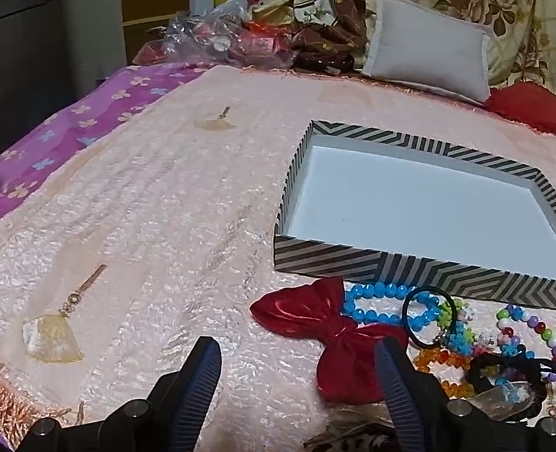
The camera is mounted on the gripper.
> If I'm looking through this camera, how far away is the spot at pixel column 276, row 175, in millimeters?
About 373 mm.
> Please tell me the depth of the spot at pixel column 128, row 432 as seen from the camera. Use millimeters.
About 61 mm.
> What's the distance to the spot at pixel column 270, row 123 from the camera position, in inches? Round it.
About 19 in.
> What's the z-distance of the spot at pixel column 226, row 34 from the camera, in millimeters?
About 905 mm.
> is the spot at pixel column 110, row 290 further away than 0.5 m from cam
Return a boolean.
False
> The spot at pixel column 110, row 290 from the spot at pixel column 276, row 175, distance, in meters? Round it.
About 0.22 m.
